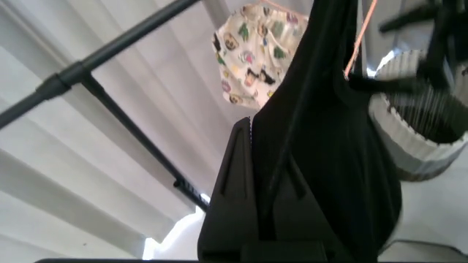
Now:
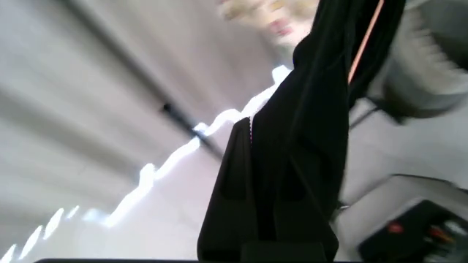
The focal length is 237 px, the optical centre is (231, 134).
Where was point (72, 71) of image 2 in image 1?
[94, 147]
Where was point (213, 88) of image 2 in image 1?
[218, 158]
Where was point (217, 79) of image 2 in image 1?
[222, 149]
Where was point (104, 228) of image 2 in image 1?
out of view
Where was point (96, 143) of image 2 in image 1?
[104, 213]
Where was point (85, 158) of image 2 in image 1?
[91, 230]
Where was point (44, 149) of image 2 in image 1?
[54, 221]
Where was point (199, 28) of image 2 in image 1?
[207, 107]
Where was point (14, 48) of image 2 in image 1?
[49, 130]
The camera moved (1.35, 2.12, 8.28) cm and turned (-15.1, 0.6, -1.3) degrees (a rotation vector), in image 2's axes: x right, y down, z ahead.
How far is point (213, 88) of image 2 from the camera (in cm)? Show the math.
Same point in image 1: (218, 158)
Lens distortion: small
Corrected for the turn = (218, 158) rotated by (15.1, -0.6, 1.3) degrees = (216, 95)
Parallax in y = 95 - 88 = 7 px, too small to triangulate
Depth by eye ~ 132.7 cm
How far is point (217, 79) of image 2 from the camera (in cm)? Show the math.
Same point in image 1: (222, 149)
Lens distortion: small
Corrected for the turn = (222, 149) rotated by (15.1, -0.6, 1.3) degrees = (220, 86)
Parallax in y = 86 - 79 = 7 px, too small to triangulate
Depth by eye ~ 128.7 cm
